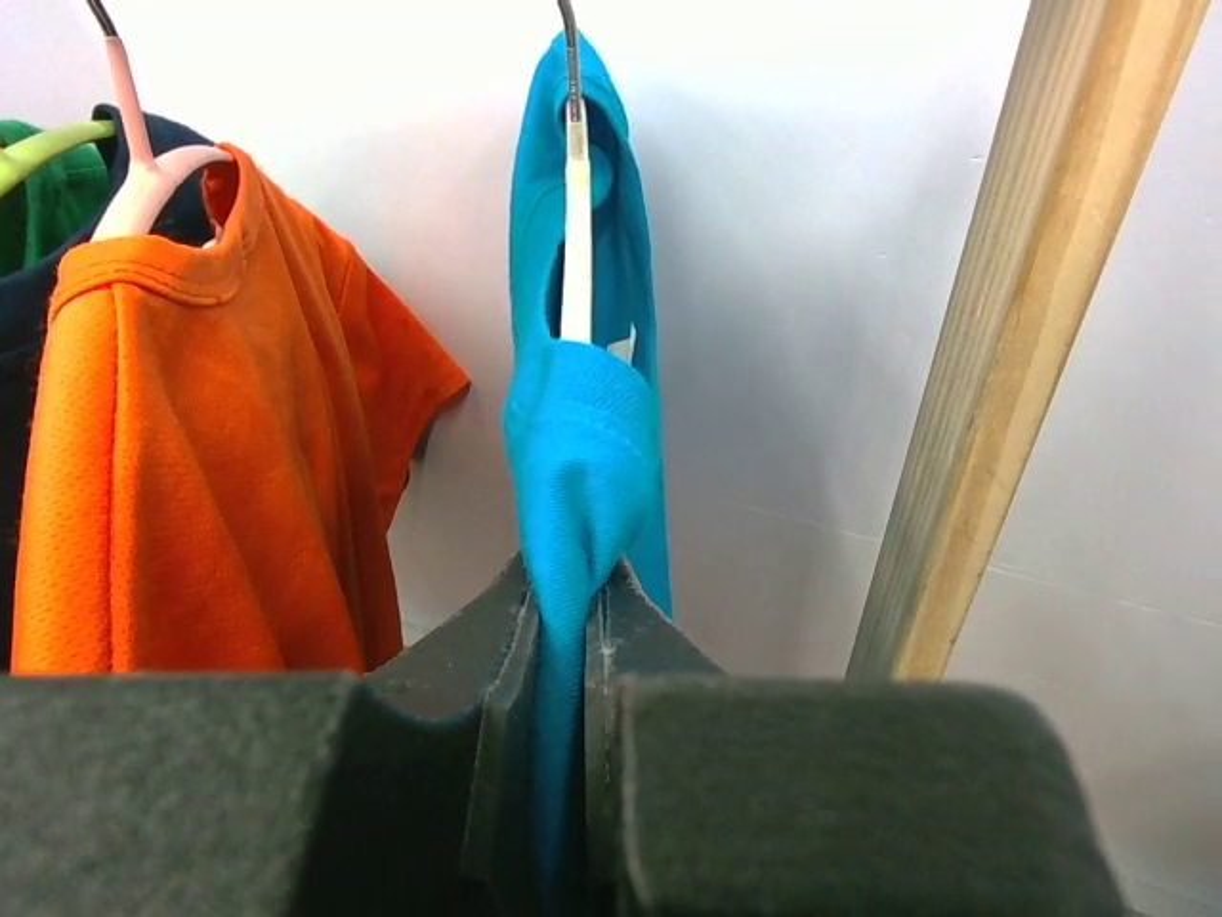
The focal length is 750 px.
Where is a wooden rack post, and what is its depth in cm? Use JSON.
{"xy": [1100, 62], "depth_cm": 14.1}
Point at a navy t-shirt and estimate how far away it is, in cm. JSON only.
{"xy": [27, 287], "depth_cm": 18.8}
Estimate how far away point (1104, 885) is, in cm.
2.9
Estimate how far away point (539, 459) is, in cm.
11.5
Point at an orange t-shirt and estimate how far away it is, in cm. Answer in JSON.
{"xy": [243, 390], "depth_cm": 19.7}
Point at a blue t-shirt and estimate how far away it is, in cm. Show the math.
Location: (583, 411)
Endpoints: (510, 464), (661, 454)
Size in pixels = √((661 − 510)² + (464 − 454)²) = 151 px
True size ≈ 2.7 cm
Distance = focal length × true size / size in pixels = 750 × 2.7 / 151 = 13.4 cm
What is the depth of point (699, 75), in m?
0.343
